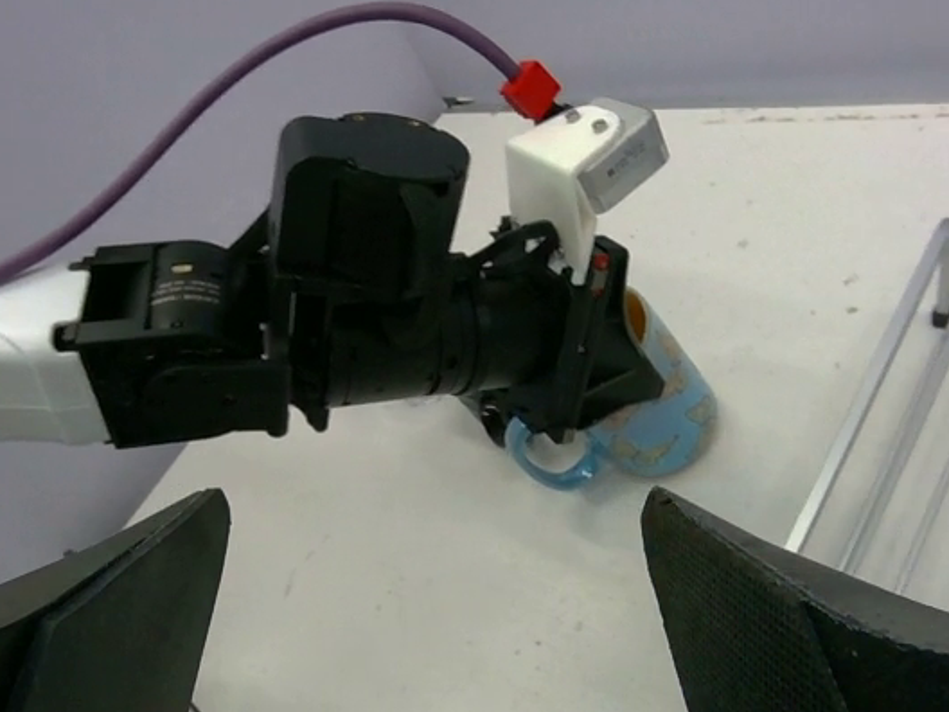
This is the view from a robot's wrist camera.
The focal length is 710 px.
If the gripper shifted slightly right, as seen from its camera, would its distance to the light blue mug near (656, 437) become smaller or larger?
Smaller.
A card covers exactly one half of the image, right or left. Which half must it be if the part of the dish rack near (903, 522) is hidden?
Right.
